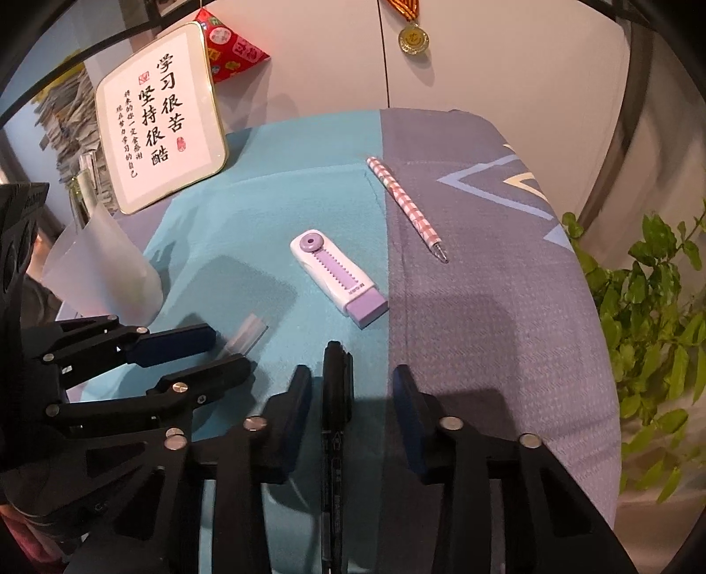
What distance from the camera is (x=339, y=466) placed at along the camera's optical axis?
10.9 cm

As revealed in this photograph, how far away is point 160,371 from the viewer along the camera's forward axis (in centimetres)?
15.0

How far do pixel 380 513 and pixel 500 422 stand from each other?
2.89 inches

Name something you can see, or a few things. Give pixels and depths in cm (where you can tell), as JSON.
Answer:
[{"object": "green plant", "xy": [657, 318]}, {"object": "medal", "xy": [412, 39]}, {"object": "black marker", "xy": [335, 397], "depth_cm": 12.2}, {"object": "framed calligraphy sign", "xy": [161, 130], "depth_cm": 23.2}]

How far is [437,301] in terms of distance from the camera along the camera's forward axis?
15.4 cm

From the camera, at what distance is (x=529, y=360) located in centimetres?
12.6

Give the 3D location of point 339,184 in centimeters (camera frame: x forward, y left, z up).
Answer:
(22.6, 1.0, 10.4)

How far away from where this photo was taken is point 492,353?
0.132m

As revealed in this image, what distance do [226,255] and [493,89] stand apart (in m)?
0.559

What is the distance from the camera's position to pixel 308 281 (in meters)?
0.174

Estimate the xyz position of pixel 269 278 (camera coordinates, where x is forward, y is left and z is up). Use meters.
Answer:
(0.180, 0.055, 0.016)

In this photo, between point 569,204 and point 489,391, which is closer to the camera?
point 489,391

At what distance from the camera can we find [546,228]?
0.569 ft

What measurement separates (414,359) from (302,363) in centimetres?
6.0

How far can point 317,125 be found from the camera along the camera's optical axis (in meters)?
0.319

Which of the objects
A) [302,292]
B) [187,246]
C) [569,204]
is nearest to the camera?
[302,292]

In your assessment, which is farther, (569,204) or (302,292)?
(569,204)

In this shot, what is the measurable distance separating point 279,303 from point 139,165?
31.1 centimetres
